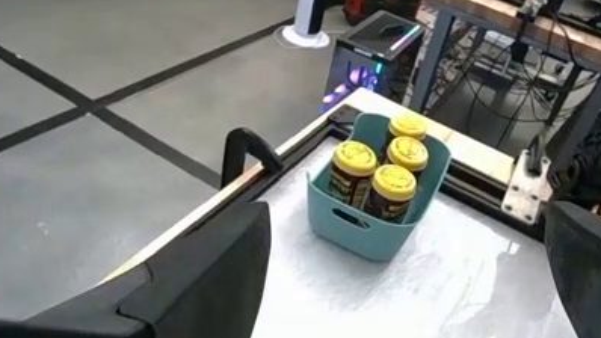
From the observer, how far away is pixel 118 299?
6.7cm

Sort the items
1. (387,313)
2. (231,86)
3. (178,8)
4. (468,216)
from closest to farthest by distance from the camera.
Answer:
(387,313), (468,216), (231,86), (178,8)

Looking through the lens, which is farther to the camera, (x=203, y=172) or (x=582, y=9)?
(x=203, y=172)

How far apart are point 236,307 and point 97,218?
174.8 cm

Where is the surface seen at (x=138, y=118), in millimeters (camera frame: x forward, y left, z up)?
(2164, 674, 217)

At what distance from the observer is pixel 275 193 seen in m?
0.66

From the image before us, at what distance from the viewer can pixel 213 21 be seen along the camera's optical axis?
9.889ft

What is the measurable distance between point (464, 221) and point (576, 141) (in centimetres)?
19.0

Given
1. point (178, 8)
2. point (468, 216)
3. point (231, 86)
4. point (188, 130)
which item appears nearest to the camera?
point (468, 216)

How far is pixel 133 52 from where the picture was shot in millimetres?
2594

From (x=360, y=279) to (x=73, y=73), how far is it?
2.18 m

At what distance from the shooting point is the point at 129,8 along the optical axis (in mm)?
2978

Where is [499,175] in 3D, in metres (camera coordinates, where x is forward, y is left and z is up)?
(0.747, -0.316, -0.012)

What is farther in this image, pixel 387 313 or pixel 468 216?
pixel 468 216

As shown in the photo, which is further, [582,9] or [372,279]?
[582,9]

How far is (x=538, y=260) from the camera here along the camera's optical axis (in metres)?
0.62

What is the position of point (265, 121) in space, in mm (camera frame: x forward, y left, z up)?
(2271, 154, 219)

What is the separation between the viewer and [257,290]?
100 mm

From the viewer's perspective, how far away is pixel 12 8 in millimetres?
2768

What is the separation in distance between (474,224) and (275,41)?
245.7 cm

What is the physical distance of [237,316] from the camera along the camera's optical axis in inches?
3.55

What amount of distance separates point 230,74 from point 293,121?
1.615 ft

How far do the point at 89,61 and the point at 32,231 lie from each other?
1109 millimetres
